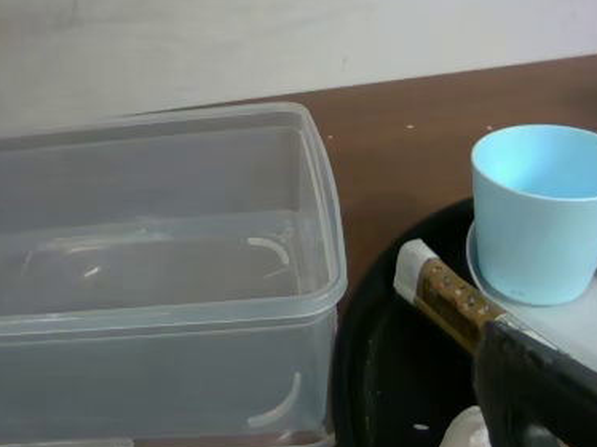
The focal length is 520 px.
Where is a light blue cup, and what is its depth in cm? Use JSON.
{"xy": [556, 174], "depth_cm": 30.1}
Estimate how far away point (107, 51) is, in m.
0.595
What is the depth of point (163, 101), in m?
0.628
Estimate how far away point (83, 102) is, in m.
0.625
